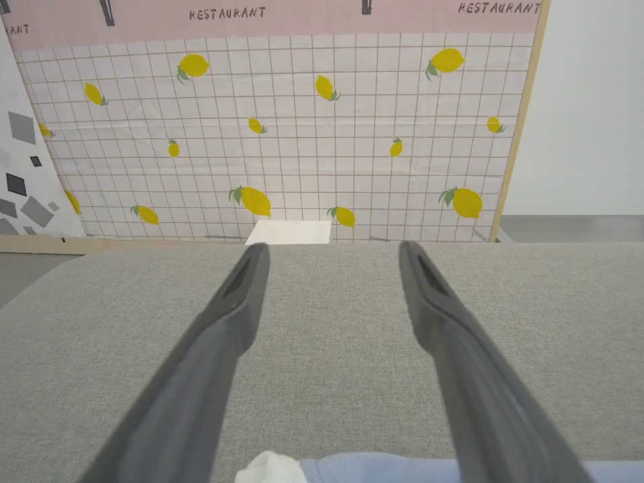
Question: Report the depth value at the surface at (362, 326). Answer in m. No need to be exact. Reply in plain English.
Answer: About 0.29 m from the camera.

Question: Report the depth value at the surface at (286, 255). Answer in m. No need to be exact. Reply in plain English.
Answer: About 0.40 m from the camera.

Question: Report the depth value at the surface at (631, 408). Answer in m. No need to be exact. Reply in plain English.
Answer: About 0.22 m from the camera.

Question: Report the depth value at the surface at (0, 182). Answer in m. No need to be exact. Reply in plain English.
Answer: About 0.89 m from the camera.

Question: Report the depth value at the surface at (396, 149). Answer in m. No need to be exact. Reply in plain English.
Answer: About 0.77 m from the camera.

Question: Report the depth value at the surface at (80, 119). Answer in m. No need to be exact. Reply in plain English.
Answer: About 0.79 m from the camera.

Question: depth from camera for the surface at (520, 319)
Answer in m. No need to be exact. Reply in plain English.
Answer: I'd estimate 0.29 m.

Question: what's the real distance the surface at (0, 182) to the surface at (520, 319)
Answer in m. No need to be exact. Reply in plain English.
Answer: My estimate is 1.26 m.

